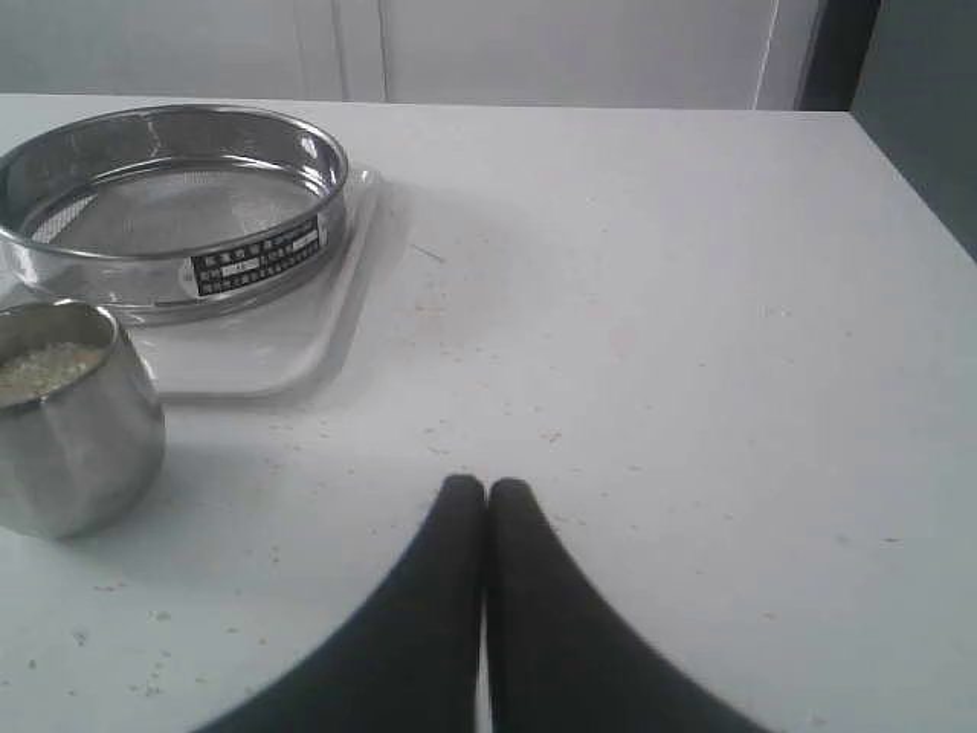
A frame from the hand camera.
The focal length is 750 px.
### Operator check: the small steel cup left or right of TCP?
A: left
B: right
A

### By how much, and which way, is the white tray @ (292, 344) off to the side of the gripper?
A: 103 mm to the right
B: 103 mm to the left
B

### gripper pushed 590 mm where it points... still short of the white tray?
A: Yes
B: No
B

